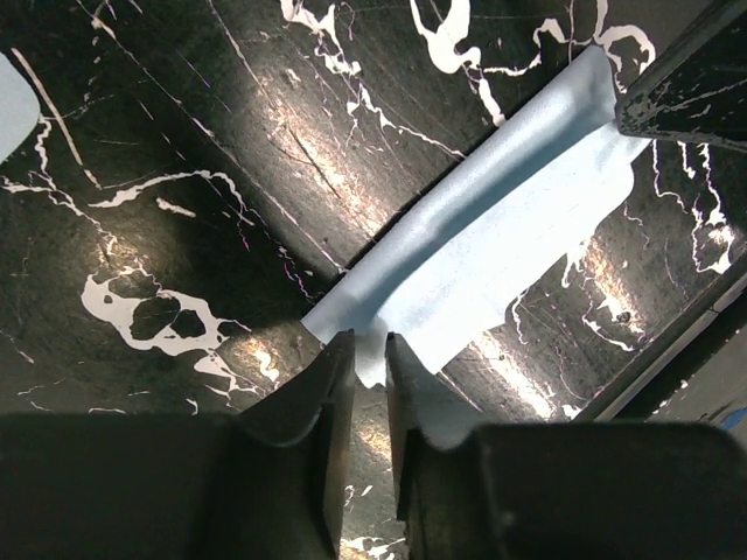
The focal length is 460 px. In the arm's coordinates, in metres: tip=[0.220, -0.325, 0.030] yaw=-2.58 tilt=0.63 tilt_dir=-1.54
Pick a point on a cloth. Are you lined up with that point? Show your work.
Cloth: at (514, 233)
Spot straight below the gripper: (354, 324)
Offset right in the image ≈ 0.062 m
Offset up in the image ≈ 0.029 m
Image right, in the arm's axes = (cos(yaw), sin(yaw)) = (cos(-2.58), sin(-2.58)) = (-0.846, -0.533)
Image up, in the arm's axes = (-sin(yaw), cos(yaw)) = (0.533, -0.846)
Move = offset right * image right + offset up * image up = 0.062 * (-0.846, -0.533) + 0.029 * (0.533, -0.846) = (-0.037, -0.058) m
Target = tip + move = (0.220, -0.325) + (-0.037, -0.058) = (0.183, -0.383) m
Distance to move = sqrt((-0.037)^2 + (-0.058)^2) = 0.069 m
Lined up (within 0.02 m)? 0.069 >= 0.02, so no
